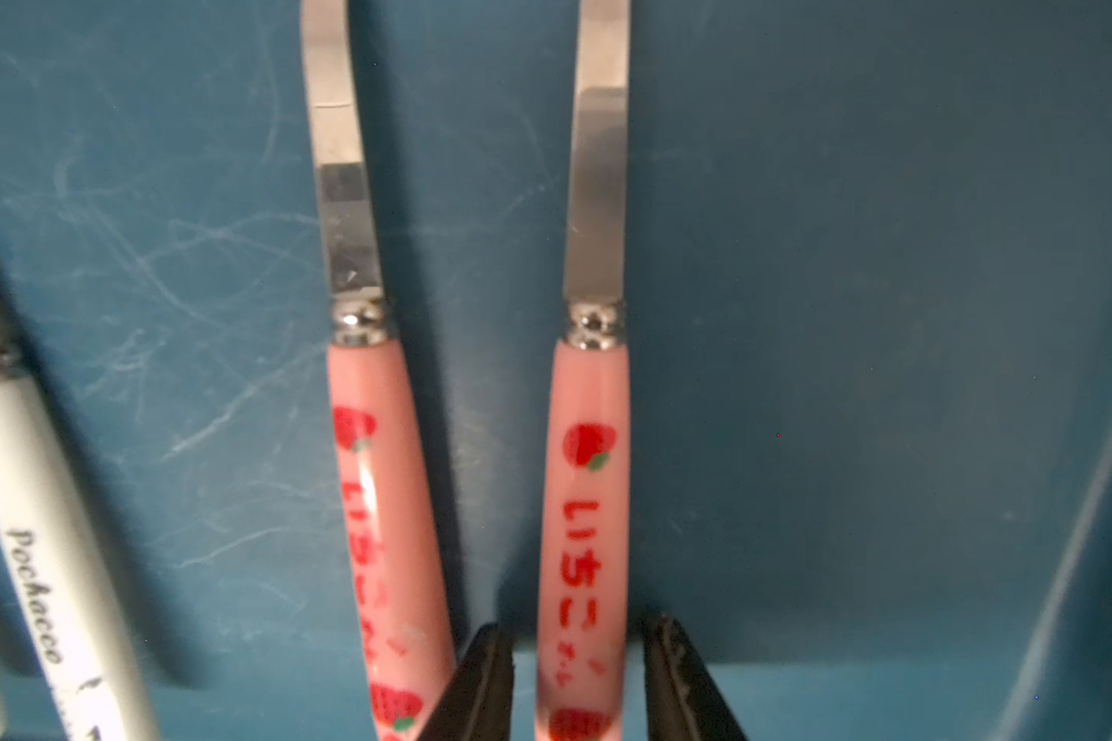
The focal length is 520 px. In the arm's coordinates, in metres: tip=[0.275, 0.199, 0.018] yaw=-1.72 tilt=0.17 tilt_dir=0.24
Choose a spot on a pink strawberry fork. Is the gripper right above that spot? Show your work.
Pink strawberry fork: at (381, 513)
Going straight down, the gripper lands at: (591, 657)
Gap right in the image ≈ -0.032 m
Gap up in the image ≈ 0.032 m
Image right, in the arm's axes = (cos(yaw), sin(yaw)) = (cos(-1.72), sin(-1.72)) = (-0.149, -0.989)
Image up, in the arm's axes = (-sin(yaw), cos(yaw)) = (0.989, -0.149)
Move = gap right × image right + gap up × image up = -0.032 × (-0.149, -0.989) + 0.032 × (0.989, -0.149) = (0.036, 0.027) m
New position = tip + move = (0.275, 0.199) + (0.036, 0.027) = (0.311, 0.226) m
Length of the move = √(0.036² + 0.027²) = 0.045 m
Lined up (within 0.02 m)? 0.045 ≥ 0.02, so no
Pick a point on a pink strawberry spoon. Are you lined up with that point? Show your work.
Pink strawberry spoon: at (586, 513)
Going straight down, the gripper lands at: (591, 657)
Gap right in the image ≈ 0.000 m
Gap up in the image ≈ 0.033 m
Image right, in the arm's axes = (cos(yaw), sin(yaw)) = (cos(-1.72), sin(-1.72)) = (-0.149, -0.989)
Image up, in the arm's axes = (-sin(yaw), cos(yaw)) = (0.989, -0.149)
Move = gap right × image right + gap up × image up = 0.000 × (-0.149, -0.989) + 0.033 × (0.989, -0.149) = (0.033, -0.005) m
New position = tip + move = (0.275, 0.199) + (0.033, -0.005) = (0.308, 0.194) m
Length of the move = √(0.033² + (-0.005)²) = 0.033 m
Lined up (within 0.02 m)? 0.033 ≥ 0.02, so no
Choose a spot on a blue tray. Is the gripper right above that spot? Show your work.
Blue tray: at (909, 305)
Going straight down, the gripper lands at: (591, 657)
Gap right in the image ≈ 0.046 m
Gap up in the image ≈ 0.062 m
Image right, in the arm's axes = (cos(yaw), sin(yaw)) = (cos(-1.72), sin(-1.72)) = (-0.149, -0.989)
Image up, in the arm's axes = (-sin(yaw), cos(yaw)) = (0.989, -0.149)
Move = gap right × image right + gap up × image up = 0.046 × (-0.149, -0.989) + 0.062 × (0.989, -0.149) = (0.054, -0.055) m
New position = tip + move = (0.275, 0.199) + (0.054, -0.055) = (0.329, 0.144) m
Length of the move = √(0.054² + (-0.055)²) = 0.077 m
Lined up (within 0.02 m)? 0.077 ≥ 0.02, so no
